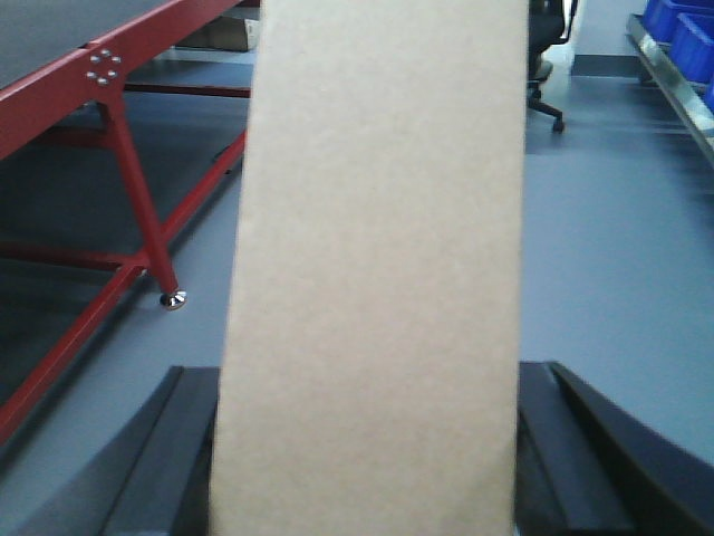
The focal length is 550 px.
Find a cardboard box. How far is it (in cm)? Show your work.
Pixel: (374, 257)
Opposite edges: (234, 264), (520, 272)
Size in pixels = √((520 - 234)² + (272 - 264)²) = 286 px
Physical size ≈ 4.6 cm
Distance = focal length · physical size / size in pixels = 550 · 4.6 / 286 = 8.8 cm
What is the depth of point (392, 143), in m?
0.09
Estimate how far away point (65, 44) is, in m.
1.20
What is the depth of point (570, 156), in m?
2.27
